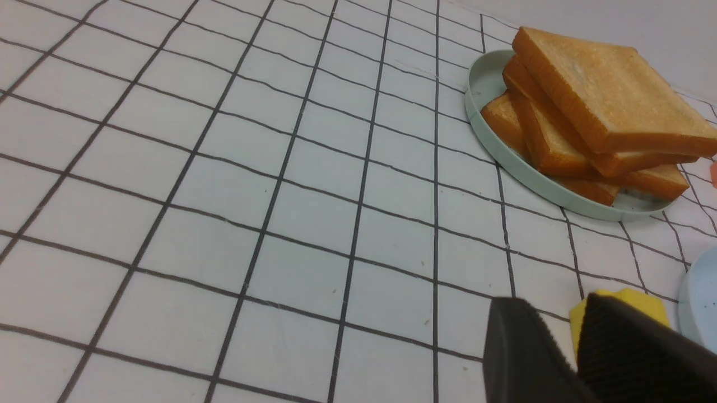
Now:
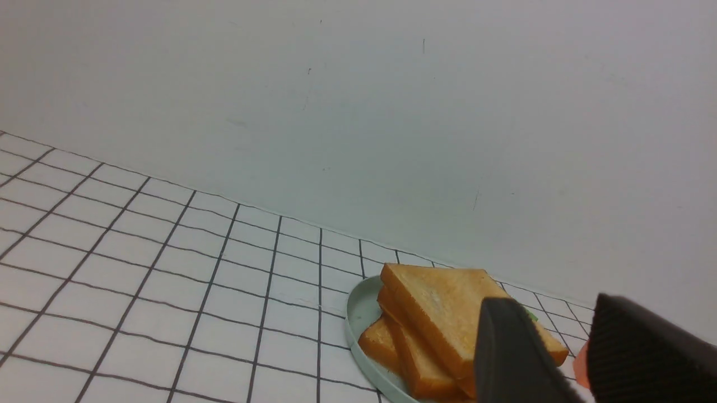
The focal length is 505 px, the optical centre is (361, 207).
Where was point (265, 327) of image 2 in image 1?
[381, 90]
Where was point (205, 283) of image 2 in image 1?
[318, 40]
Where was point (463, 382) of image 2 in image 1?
[599, 160]
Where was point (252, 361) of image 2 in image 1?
[369, 121]
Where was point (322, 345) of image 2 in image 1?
[440, 115]
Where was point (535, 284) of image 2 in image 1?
[678, 83]
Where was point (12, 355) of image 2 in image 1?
[137, 85]
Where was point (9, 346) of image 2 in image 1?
[133, 76]
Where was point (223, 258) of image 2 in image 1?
[334, 18]
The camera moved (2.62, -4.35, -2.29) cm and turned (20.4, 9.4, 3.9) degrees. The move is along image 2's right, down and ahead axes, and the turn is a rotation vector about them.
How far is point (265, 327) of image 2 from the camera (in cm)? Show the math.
Same point in image 1: (381, 90)
Lens distortion: small
Corrected for the turn = (381, 90) rotated by (-20.4, -9.4, -3.9) degrees = (296, 274)
Parallax in y = 274 - 327 = -53 px
Pixels from centre = 274 - 207 = 67 px
Depth = (focal length * move down - pixels from centre * move ahead) / parallax = (505 * (-4.35) - 67 * (-2.29)) / (-53) = (-2196.75 - (-153.43)) / (-53) = -2043.32 / (-53) = 38.6 cm
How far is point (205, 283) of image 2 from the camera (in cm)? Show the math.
Same point in image 1: (318, 40)
Lens distortion: small
Corrected for the turn = (318, 40) rotated by (-20.4, -9.4, -3.9) degrees = (231, 230)
Parallax in y = 230 - 283 = -53 px
Pixels from centre = 230 - 207 = 23 px
Depth = (focal length * move down - pixels from centre * move ahead) / parallax = (505 * (-4.35) - 23 * (-2.29)) / (-53) = (-2196.75 - (-52.67)) / (-53) = -2144.08 / (-53) = 40.5 cm
